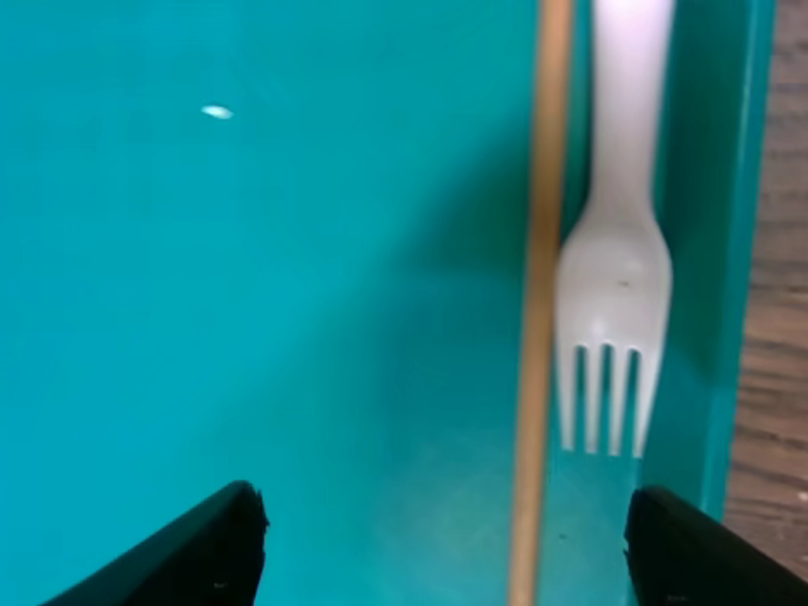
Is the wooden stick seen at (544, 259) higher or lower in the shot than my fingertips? higher
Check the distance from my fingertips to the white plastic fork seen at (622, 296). 6.6 centimeters
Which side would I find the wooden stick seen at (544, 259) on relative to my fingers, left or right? right
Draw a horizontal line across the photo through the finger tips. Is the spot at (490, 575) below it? yes
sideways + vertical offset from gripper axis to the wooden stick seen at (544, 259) right 2.4 centimeters / up 2.5 centimeters
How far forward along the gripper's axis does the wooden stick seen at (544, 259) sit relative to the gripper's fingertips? 5.7 centimeters
